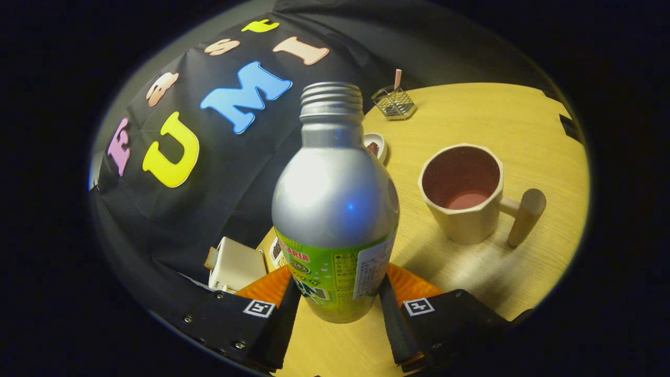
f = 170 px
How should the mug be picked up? Grasp it by its handle and keep it level.
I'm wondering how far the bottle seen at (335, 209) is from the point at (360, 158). 29 millimetres
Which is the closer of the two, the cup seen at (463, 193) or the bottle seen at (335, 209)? the bottle
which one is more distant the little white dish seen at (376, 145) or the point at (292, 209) the little white dish seen at (376, 145)
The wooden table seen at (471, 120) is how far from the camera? 276 millimetres
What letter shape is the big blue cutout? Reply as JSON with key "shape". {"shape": "M"}
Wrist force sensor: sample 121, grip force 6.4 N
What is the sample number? The sample number is 121.
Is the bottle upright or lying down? Upright
